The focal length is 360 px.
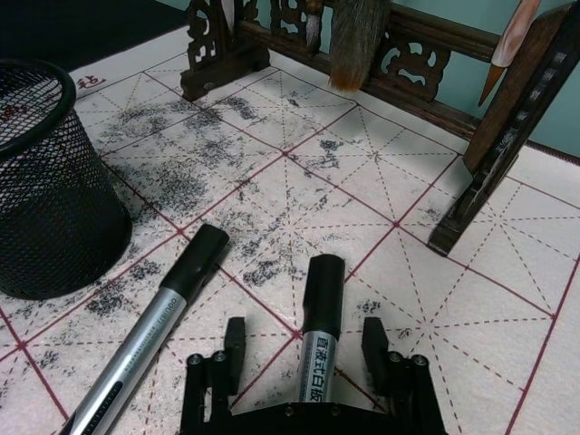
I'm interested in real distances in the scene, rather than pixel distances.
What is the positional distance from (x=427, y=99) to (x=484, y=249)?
103 millimetres

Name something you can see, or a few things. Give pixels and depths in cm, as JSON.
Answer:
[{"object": "marker", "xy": [323, 313], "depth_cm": 17.9}]

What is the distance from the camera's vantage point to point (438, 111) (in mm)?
223

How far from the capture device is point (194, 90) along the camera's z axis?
0.326 metres

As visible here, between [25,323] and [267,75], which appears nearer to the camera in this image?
[25,323]

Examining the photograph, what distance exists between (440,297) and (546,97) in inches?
4.56

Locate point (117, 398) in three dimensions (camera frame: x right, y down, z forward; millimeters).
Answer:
(-77, 80, 157)

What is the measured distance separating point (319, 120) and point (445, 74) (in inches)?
4.41

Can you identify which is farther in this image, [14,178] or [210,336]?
[210,336]

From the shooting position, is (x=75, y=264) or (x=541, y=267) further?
(x=541, y=267)

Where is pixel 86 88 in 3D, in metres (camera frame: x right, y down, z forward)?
(-0.197, -0.126, 0.341)

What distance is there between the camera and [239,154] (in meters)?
0.280

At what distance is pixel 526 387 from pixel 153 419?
0.589ft

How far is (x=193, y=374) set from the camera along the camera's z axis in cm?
13.6

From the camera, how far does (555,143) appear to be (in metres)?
0.284

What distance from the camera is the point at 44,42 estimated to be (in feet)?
1.304

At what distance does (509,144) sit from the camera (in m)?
0.187

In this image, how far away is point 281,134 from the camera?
29.8 centimetres
